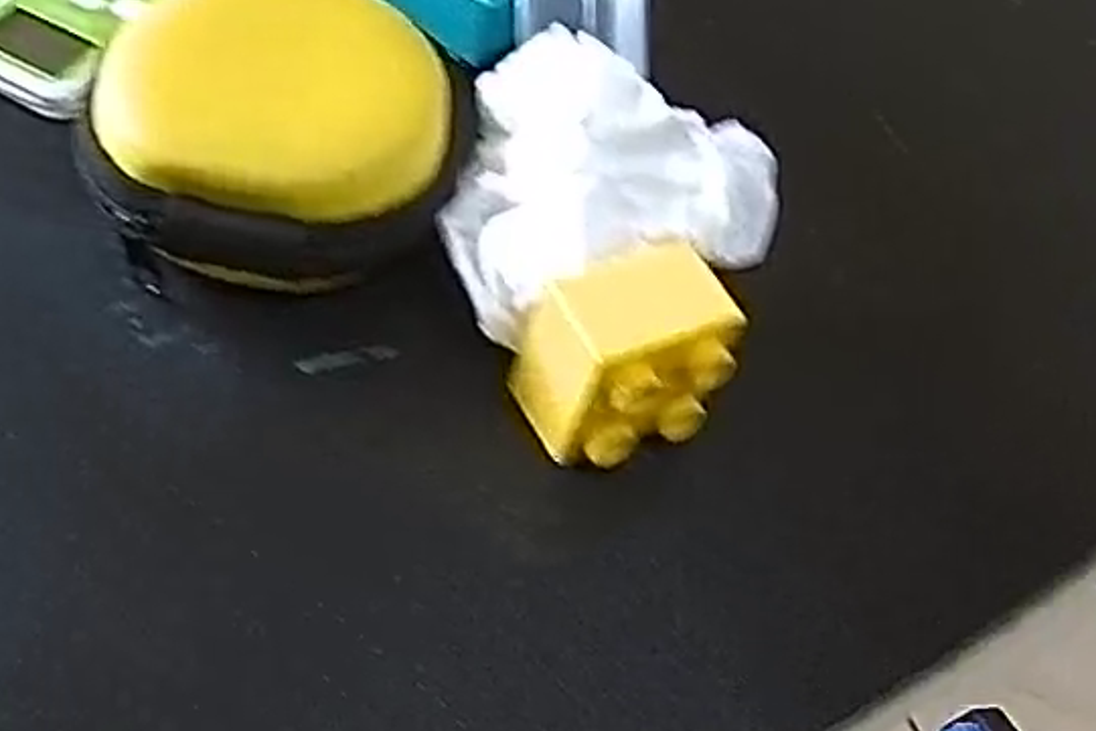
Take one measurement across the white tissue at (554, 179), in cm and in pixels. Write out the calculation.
Real span ≈ 5.8 cm
Opposite edges: (440, 218), (724, 121)
Apparent span = √((724 - 440)² + (218 - 121)²) = 300 px
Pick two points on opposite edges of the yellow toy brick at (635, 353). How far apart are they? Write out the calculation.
Real span ≈ 4.4 cm
Opposite edges: (516, 401), (742, 311)
Apparent span = √((742 - 516)² + (401 - 311)²) = 243 px
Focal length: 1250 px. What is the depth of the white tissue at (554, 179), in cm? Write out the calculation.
Depth = focal length · real span / apparent span = 1250 · 5.8 / 300 = 24.2 cm
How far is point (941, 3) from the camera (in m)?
0.350
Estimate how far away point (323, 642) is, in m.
0.199
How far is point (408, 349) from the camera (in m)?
0.237
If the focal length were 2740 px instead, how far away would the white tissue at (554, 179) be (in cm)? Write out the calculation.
Depth = focal length · real span / apparent span = 2740 · 5.8 / 300 = 53.0 cm
